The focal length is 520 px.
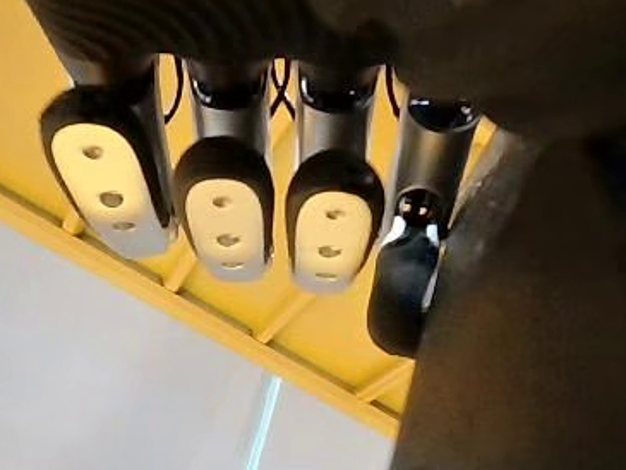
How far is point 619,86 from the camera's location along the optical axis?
0.060m

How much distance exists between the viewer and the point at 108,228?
105mm

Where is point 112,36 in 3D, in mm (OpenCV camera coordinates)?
(-26, -25, 69)

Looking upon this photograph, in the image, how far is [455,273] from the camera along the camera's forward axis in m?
0.078

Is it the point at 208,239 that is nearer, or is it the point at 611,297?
the point at 611,297

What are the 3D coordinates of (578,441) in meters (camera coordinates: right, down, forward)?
(0.021, 0.017, 0.041)

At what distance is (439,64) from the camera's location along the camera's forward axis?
2.75 inches

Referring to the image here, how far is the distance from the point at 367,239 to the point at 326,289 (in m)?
0.027

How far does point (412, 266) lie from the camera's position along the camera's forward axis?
98mm

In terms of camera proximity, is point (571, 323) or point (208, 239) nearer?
point (571, 323)

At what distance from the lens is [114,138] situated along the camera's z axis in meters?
0.084

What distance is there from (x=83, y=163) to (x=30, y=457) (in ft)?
2.715

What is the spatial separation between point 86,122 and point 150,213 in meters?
0.025

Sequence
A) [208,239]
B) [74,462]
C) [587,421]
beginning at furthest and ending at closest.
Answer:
[74,462] → [208,239] → [587,421]

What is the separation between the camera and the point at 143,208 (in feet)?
0.331

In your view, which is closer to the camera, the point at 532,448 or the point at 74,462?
the point at 532,448

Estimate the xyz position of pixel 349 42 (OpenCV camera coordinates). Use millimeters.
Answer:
(5, -26, 76)

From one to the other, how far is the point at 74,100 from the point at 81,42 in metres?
0.012

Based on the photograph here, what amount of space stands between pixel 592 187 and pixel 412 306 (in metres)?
0.043

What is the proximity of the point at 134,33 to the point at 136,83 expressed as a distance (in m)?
0.011

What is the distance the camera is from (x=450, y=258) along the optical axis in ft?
0.290

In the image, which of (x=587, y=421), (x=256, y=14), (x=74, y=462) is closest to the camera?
(x=587, y=421)

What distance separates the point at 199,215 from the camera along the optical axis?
101mm
